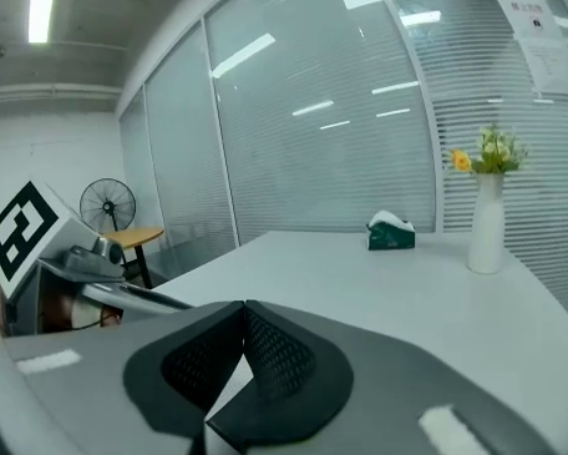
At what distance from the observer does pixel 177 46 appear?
992mm

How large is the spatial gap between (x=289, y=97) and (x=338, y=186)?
1.596 feet

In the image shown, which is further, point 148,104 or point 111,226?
point 111,226

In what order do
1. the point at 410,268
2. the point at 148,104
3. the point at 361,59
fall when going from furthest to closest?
the point at 148,104
the point at 361,59
the point at 410,268

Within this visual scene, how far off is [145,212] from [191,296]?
2116 millimetres

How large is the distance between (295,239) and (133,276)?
2735 mm

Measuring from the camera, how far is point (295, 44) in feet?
2.246

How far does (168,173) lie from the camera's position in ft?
4.756

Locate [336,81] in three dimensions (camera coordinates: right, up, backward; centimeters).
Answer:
(25.6, 61.8, -68.6)

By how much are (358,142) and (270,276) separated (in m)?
0.635

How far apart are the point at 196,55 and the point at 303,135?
42.49 inches

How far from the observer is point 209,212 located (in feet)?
4.238

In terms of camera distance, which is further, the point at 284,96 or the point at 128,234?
the point at 128,234

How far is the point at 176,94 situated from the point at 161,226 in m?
1.357

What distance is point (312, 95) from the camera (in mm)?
752

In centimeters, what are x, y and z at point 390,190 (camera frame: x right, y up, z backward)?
(44.2, 14.4, -74.2)

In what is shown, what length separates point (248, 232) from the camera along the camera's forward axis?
3.821 ft

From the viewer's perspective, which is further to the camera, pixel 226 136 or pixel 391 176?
pixel 226 136

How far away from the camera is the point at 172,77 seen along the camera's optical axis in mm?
1114

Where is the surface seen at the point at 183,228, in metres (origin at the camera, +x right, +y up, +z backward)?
(-0.898, -0.024, -1.540)

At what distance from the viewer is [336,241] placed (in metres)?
0.778

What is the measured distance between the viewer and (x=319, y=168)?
85.3cm

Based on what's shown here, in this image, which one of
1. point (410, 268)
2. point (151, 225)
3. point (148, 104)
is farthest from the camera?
point (151, 225)
